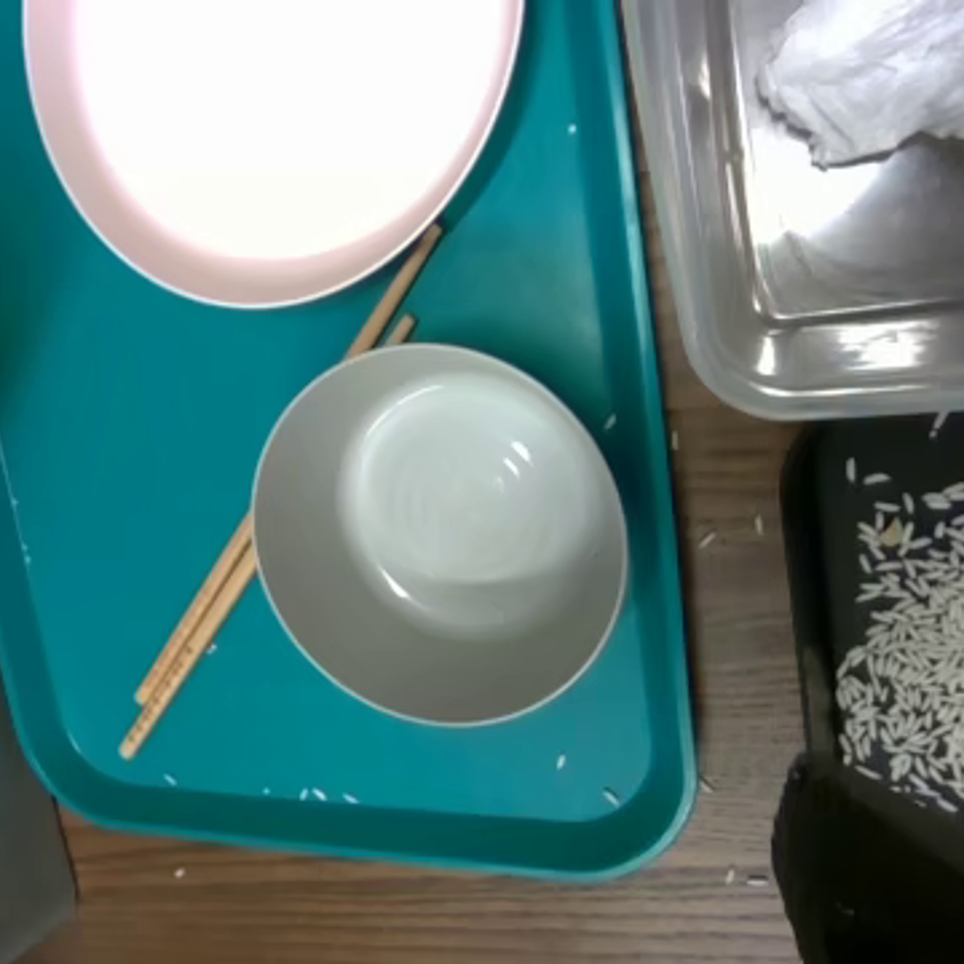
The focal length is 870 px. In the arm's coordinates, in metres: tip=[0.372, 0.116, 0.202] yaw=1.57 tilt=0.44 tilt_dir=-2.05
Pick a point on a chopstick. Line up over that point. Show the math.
Chopstick: at (183, 638)
Going straight down, the gripper lands at: (604, 479)
Error right in the image ≈ -0.173 m
Error up in the image ≈ -0.094 m
Image right, in the arm's axes = (cos(yaw), sin(yaw)) = (cos(1.57), sin(1.57)) = (0.001, 1.000)
Image up, in the arm's axes = (-sin(yaw), cos(yaw)) = (-1.000, 0.001)
Move = error right * image right + error up * image up = -0.173 * (0.001, 1.000) + (-0.094) * (-1.000, 0.001) = (0.094, -0.173) m
New position = tip + move = (0.372, 0.116) + (0.094, -0.173) = (0.466, -0.057) m
Length of the move = sqrt(0.094^2 + (-0.173)^2) = 0.197 m
Lined up before moving (within 0.02 m)? 0.197 >= 0.02, so no
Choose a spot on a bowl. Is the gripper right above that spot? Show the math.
Bowl: at (440, 526)
Going straight down, the gripper lands at: (604, 479)
Error right in the image ≈ -0.061 m
Error up in the image ≈ -0.031 m
Image right, in the arm's axes = (cos(yaw), sin(yaw)) = (cos(1.57), sin(1.57)) = (0.001, 1.000)
Image up, in the arm's axes = (-sin(yaw), cos(yaw)) = (-1.000, 0.001)
Move = error right * image right + error up * image up = -0.061 * (0.001, 1.000) + (-0.031) * (-1.000, 0.001) = (0.031, -0.061) m
New position = tip + move = (0.372, 0.116) + (0.031, -0.061) = (0.403, 0.055) m
Length of the move = sqrt(0.031^2 + (-0.061)^2) = 0.068 m
Lined up (within 0.02 m)? 0.068 >= 0.02, so no
